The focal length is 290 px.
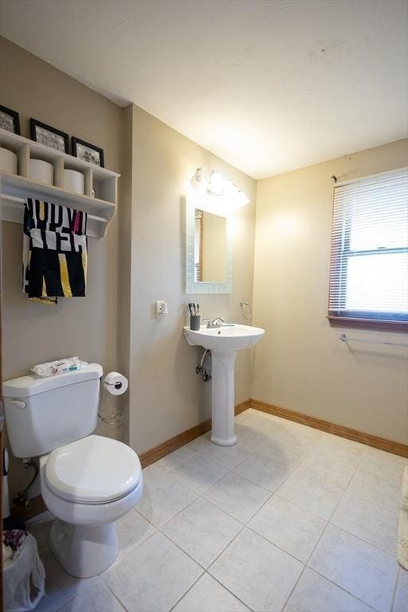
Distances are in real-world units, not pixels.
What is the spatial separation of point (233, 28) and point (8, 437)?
2079mm

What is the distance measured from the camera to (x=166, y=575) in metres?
1.23

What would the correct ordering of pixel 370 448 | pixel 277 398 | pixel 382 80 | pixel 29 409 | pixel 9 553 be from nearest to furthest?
pixel 9 553, pixel 29 409, pixel 382 80, pixel 370 448, pixel 277 398

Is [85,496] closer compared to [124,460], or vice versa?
[85,496]

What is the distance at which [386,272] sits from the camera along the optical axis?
2.16m

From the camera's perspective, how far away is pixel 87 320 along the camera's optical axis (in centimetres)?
169

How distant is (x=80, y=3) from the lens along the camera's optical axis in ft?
3.85

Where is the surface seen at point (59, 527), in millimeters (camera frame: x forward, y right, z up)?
(1354, -675, -1032)

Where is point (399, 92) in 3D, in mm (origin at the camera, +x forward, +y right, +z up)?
(1636, 1102, 1205)

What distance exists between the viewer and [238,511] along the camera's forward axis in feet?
5.19

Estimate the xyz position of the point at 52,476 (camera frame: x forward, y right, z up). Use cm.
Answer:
(117, -61, -69)

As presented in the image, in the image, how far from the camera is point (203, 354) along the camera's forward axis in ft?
7.67

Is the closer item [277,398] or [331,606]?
[331,606]

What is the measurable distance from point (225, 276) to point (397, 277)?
129 cm

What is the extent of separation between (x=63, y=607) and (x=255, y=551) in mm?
813

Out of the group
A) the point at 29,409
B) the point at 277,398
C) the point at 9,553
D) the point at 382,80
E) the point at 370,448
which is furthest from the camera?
the point at 277,398

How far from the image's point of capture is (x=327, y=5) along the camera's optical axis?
1156 mm

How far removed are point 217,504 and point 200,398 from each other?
832 millimetres

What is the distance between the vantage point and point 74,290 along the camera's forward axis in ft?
4.88

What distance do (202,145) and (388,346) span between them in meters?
2.08

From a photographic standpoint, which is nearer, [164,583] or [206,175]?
[164,583]

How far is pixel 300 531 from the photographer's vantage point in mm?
1464

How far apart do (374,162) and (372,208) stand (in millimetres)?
348
